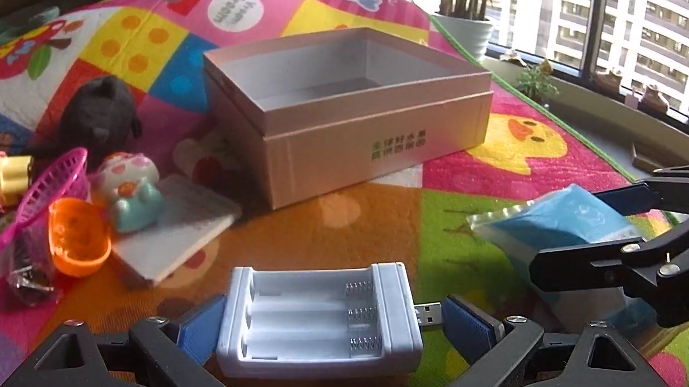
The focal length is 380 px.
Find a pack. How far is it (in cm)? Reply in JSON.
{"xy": [565, 218], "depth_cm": 15.6}
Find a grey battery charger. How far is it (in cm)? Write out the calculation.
Position in the image: (318, 318)
Endpoints: (220, 325), (418, 319)
Apparent size = sqrt((418 - 220)^2 + (325 - 319)^2) = 198 px
Actual size: about 7.0 cm
Depth = focal length * actual size / apparent size = 380 * 7.0 / 198 = 13.4 cm
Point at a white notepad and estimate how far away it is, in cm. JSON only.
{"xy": [182, 232], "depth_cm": 22.0}
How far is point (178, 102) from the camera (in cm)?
37.4
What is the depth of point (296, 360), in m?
0.122
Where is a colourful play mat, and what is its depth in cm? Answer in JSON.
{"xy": [374, 227], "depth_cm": 23.2}
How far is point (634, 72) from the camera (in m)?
1.385
